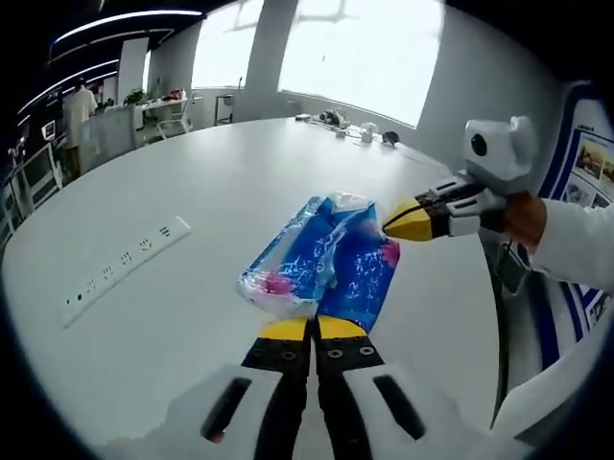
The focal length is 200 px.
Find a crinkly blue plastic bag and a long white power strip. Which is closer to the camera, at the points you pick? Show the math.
Crinkly blue plastic bag: pixel (329, 264), depth ≈ 14.3 cm
Long white power strip: pixel (148, 248), depth ≈ 23.1 cm
Comparison: 14.3 < 23.1
Answer: crinkly blue plastic bag
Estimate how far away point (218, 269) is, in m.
0.24
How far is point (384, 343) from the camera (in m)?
0.20
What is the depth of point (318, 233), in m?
0.17
